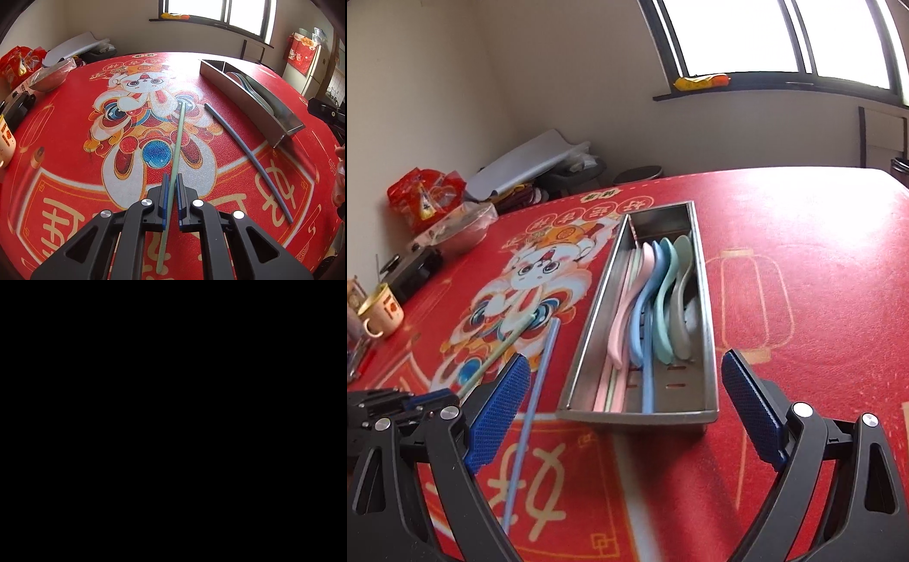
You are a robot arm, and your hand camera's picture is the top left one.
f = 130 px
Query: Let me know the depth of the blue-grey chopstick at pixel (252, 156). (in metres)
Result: 0.147 meters.
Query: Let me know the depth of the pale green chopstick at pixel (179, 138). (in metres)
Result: 0.166 meters.
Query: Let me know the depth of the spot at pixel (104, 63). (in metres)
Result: 0.396 meters.
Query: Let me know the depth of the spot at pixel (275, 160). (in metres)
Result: 0.150 meters.
